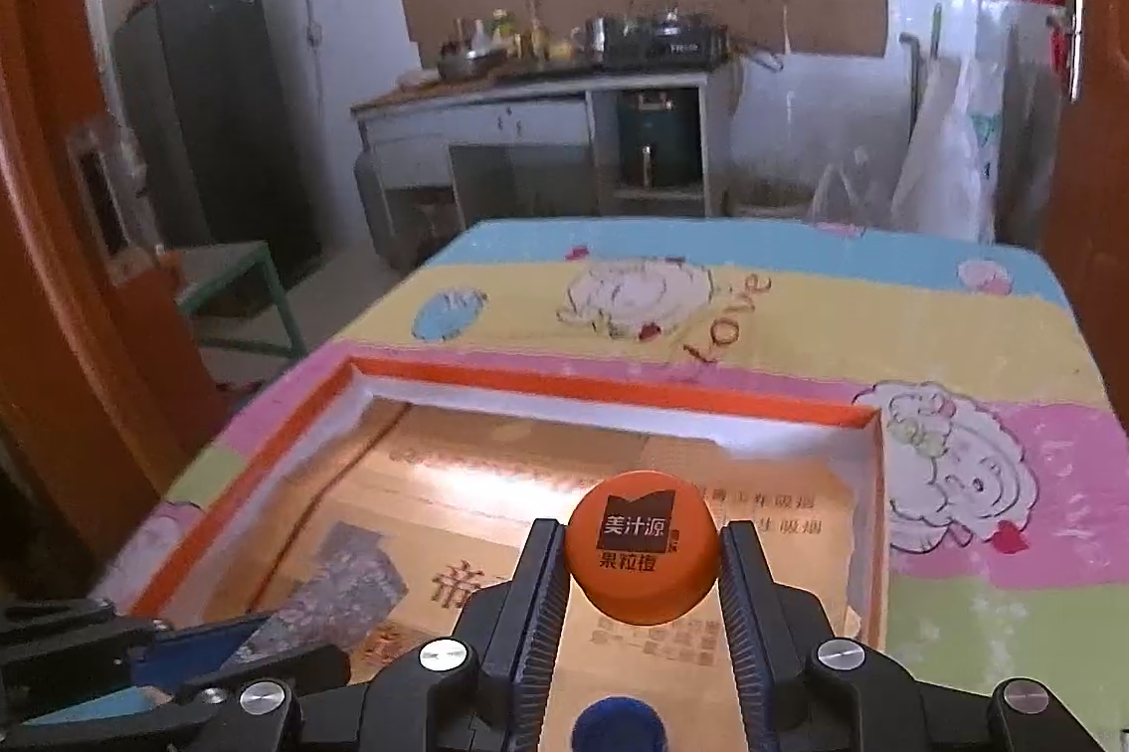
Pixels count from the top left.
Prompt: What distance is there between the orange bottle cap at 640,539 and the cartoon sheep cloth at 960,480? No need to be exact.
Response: 21 centimeters.

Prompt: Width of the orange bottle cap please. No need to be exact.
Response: 3 centimeters.

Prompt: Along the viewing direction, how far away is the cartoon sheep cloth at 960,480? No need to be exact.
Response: 26 centimeters.

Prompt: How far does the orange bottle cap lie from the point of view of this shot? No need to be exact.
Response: 11 centimeters.

